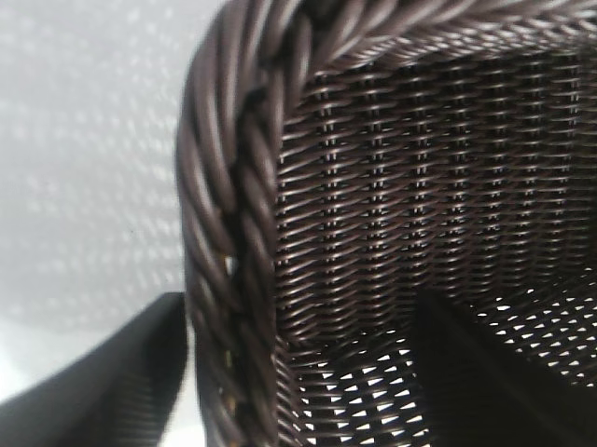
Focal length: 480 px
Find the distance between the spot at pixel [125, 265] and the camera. 19.9 centimetres
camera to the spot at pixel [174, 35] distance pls 18.0 centimetres
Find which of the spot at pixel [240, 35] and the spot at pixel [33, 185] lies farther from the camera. The spot at pixel [33, 185]
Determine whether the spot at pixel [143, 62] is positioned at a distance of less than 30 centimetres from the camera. Yep
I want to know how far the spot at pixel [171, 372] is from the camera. 10.8 centimetres
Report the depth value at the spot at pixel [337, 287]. 22.4 centimetres
